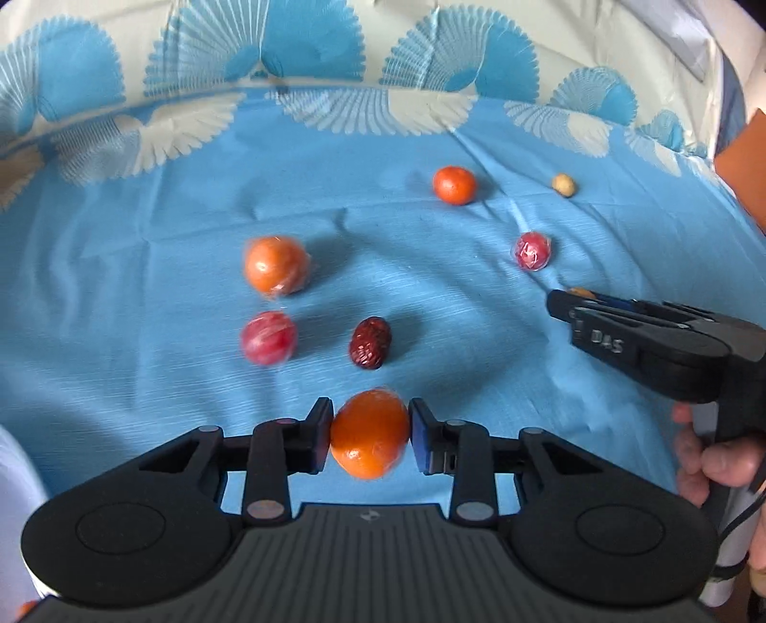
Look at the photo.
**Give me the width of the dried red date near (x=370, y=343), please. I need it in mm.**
My estimate is 22 mm.

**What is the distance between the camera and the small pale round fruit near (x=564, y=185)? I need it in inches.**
The small pale round fruit near (x=564, y=185) sits about 12.5 in away.

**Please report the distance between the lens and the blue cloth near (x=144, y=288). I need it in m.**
0.210 m or so.

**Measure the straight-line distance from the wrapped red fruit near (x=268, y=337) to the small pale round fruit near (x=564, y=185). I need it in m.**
My estimate is 0.327 m.

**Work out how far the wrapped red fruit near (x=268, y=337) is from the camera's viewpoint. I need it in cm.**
The wrapped red fruit near (x=268, y=337) sits about 18.0 cm away.

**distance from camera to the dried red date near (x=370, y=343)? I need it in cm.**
Somewhere near 19.3 cm.

